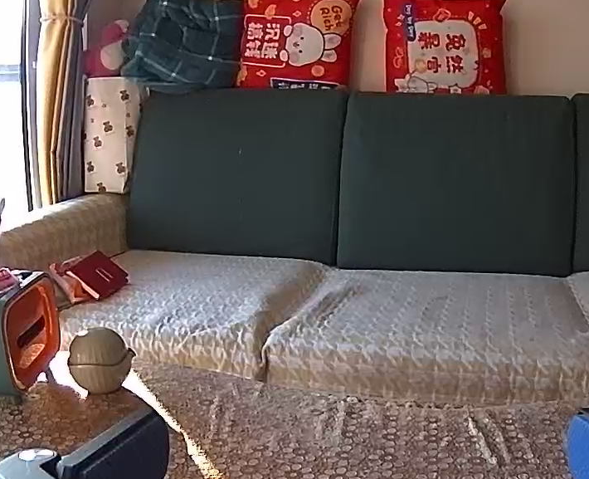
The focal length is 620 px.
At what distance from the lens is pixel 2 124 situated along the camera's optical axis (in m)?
1.675

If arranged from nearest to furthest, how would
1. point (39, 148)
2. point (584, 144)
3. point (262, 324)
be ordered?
point (262, 324)
point (584, 144)
point (39, 148)

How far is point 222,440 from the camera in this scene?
0.683m

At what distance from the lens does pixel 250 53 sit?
175.1 centimetres

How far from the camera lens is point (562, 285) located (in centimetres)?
139.6

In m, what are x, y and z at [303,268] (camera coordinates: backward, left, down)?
(-1.550, -0.021, 0.072)

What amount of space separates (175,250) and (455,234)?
77.6 centimetres

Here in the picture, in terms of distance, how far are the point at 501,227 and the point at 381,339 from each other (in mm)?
607

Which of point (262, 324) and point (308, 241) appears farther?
point (308, 241)

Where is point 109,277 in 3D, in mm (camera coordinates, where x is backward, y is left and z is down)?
(-1370, 421, 83)

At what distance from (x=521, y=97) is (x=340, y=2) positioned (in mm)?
563

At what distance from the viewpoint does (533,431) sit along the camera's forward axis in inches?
26.17

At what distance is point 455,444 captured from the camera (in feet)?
2.131

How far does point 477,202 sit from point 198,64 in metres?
0.881

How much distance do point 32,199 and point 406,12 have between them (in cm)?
120.9

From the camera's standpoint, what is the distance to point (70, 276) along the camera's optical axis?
1309mm

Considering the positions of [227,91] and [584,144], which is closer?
[584,144]

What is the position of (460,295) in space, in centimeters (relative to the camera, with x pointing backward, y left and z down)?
(-131.8, -36.1, 12.2)

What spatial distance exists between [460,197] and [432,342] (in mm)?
595

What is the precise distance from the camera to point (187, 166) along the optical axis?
68.50 inches

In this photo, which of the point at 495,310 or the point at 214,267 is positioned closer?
the point at 495,310

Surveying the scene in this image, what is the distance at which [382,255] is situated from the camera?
159.2cm

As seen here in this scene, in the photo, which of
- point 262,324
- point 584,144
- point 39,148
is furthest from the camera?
point 39,148
